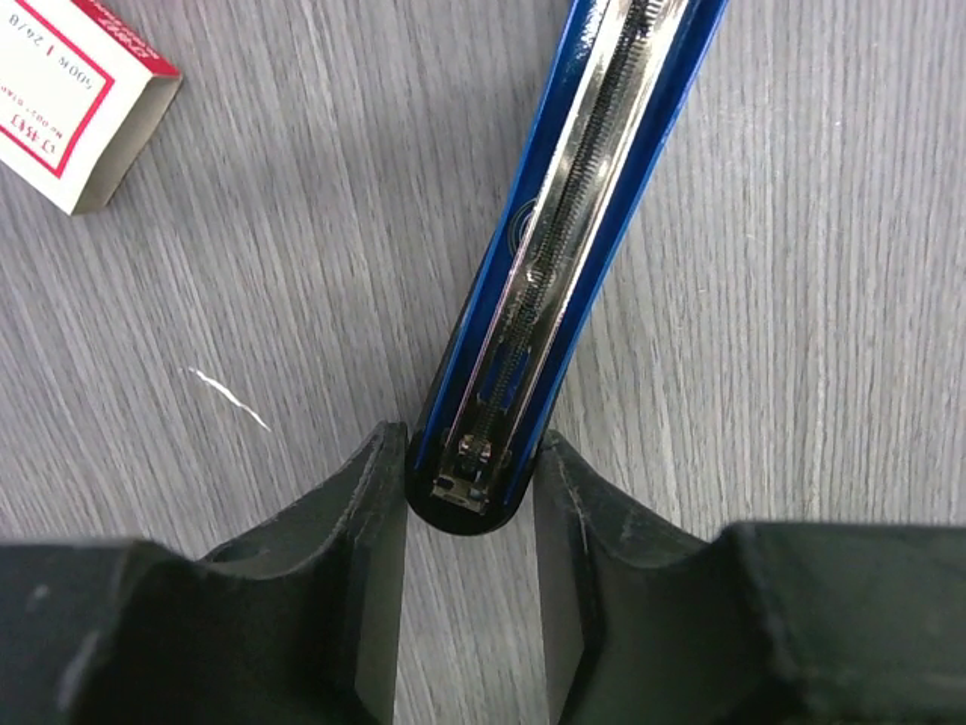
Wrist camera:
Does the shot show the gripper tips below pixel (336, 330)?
Yes.

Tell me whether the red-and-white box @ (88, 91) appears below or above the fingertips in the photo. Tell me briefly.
The red-and-white box @ (88, 91) appears above the fingertips in the photo.

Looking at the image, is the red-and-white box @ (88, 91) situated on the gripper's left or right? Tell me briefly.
Looks like left.

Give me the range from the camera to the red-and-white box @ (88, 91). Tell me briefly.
I'd say 122 mm.

